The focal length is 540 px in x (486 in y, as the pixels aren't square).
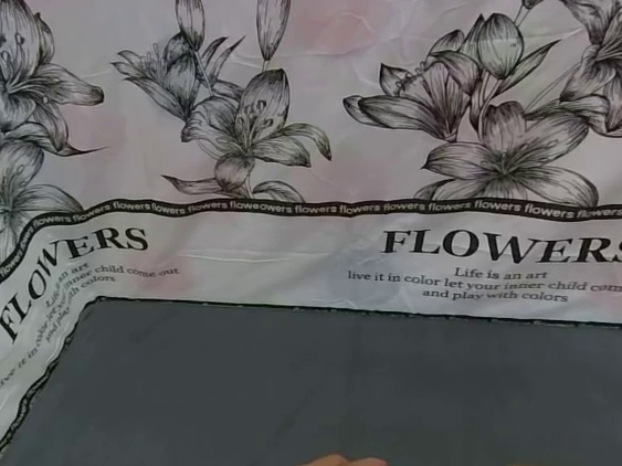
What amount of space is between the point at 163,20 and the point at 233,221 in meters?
0.275

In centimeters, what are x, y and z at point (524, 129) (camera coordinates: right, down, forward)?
(22.6, -12.0, 61.1)

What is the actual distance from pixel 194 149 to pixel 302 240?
0.643 ft

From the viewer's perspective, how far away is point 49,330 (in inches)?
26.86

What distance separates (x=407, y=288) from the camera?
29.68 inches

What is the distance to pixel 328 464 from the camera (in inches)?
19.97

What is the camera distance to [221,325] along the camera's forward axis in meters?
0.775

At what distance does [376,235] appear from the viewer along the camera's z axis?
0.705 m

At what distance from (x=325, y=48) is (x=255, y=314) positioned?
0.425m

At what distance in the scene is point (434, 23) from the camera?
545mm

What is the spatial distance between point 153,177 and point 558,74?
0.465 meters

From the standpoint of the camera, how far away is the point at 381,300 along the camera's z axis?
0.773m

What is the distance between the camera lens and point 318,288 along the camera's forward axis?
2.528ft

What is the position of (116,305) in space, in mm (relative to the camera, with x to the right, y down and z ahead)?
(-310, 128, 820)

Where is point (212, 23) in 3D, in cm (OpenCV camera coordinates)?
(-10.2, -23.5, 55.4)

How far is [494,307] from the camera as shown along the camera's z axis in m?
0.755
